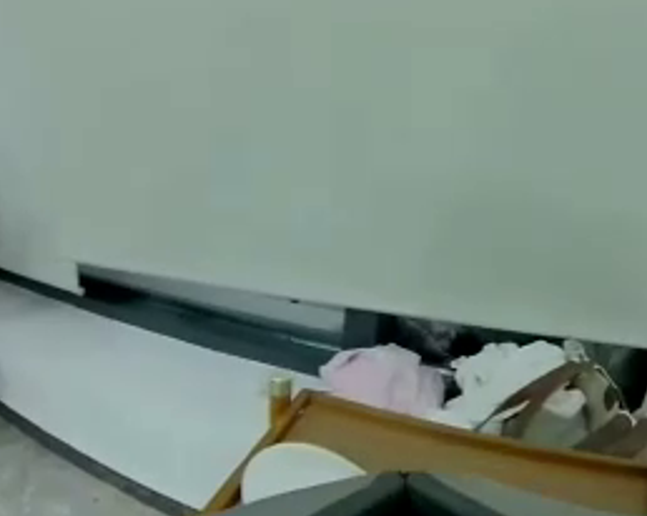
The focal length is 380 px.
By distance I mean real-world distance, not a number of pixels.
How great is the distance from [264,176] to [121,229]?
0.412 m

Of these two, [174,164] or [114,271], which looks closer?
[174,164]

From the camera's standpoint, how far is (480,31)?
56.9 cm

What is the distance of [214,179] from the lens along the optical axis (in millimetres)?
790

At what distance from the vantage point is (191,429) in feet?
2.760

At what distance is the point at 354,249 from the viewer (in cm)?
73.9

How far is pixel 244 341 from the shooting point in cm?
100.3

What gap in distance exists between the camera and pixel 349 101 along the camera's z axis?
66.9 cm

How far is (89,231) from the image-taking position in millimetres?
941

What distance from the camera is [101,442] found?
0.909 m

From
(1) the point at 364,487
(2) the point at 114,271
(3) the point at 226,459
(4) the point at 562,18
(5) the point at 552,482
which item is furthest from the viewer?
(2) the point at 114,271

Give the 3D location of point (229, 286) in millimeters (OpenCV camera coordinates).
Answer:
(-211, 63, 849)

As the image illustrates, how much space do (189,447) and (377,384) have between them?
1.600 feet

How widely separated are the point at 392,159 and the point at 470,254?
23.1cm

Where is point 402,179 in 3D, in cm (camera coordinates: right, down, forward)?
(14.1, -14.7, 67.7)

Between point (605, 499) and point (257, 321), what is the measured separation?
0.991 meters

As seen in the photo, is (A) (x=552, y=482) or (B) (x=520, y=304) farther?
(B) (x=520, y=304)

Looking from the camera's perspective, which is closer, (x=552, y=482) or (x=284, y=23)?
(x=552, y=482)

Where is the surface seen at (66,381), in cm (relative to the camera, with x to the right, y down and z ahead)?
(-71.2, 31.8, 93.5)

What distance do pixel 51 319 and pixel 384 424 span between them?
1227mm

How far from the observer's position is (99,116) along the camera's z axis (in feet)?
2.777

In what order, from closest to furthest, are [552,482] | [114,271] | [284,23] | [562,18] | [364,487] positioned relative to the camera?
[364,487] < [552,482] < [562,18] < [284,23] < [114,271]

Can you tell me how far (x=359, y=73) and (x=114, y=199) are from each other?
640 millimetres
